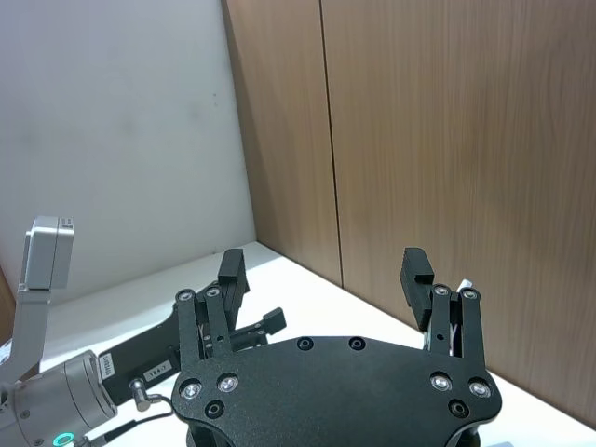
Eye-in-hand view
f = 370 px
> how far between point (261,105) and point (491,370)
(Unit: inches) No need to be exact.
25
> Point (491,370) nearer to the lens than point (315,360)? Yes or no?
No
> Estimate the distance between the camera and point (261,105). (Unit: inches) No need to be exact.
31
> Can you tell me which is farther away, point (345,283) or point (463,388)?
point (345,283)
> How far does the camera sit from point (163,134) in inches? No need to be exact.
32
> How far away does point (562,100) sit from the point where this was shot in inches? No need to be exact.
13
> Report the point-to-point distance between point (463,388) and point (315,360). (Unit: inches) No need to be exact.
2
